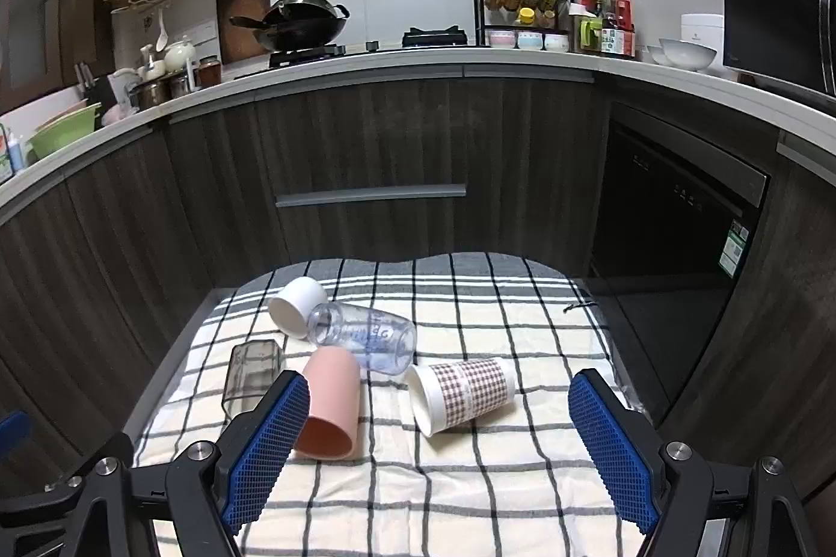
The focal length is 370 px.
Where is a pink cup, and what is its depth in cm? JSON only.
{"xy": [328, 437], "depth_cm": 33.3}
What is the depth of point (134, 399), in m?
0.781
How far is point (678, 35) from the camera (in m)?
0.752
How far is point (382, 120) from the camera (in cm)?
93.8
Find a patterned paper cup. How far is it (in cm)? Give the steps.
Pixel: (451, 393)
Endpoints: (456, 362), (471, 419)
Size in the image = √((471 − 456)² + (419 − 362)²) = 59 px
Real size ≈ 5.7 cm
Distance = focal length × real size ÷ size in the image = 370 × 5.7 ÷ 59 = 35.7 cm
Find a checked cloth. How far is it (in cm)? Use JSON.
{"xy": [485, 532], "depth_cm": 25.9}
